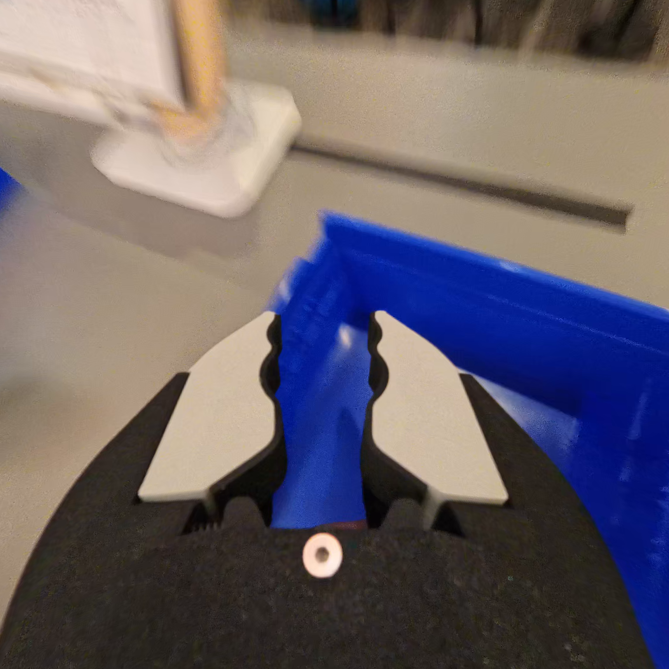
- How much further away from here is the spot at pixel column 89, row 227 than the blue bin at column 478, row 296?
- ~17.8 centimeters
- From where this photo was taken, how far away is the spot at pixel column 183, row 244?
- ~33.9 centimeters
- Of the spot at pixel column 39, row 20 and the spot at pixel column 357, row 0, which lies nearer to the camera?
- the spot at pixel column 39, row 20
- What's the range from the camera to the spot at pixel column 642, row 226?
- ~26.8 centimeters
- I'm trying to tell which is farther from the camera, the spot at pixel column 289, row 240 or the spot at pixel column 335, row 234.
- the spot at pixel column 289, row 240
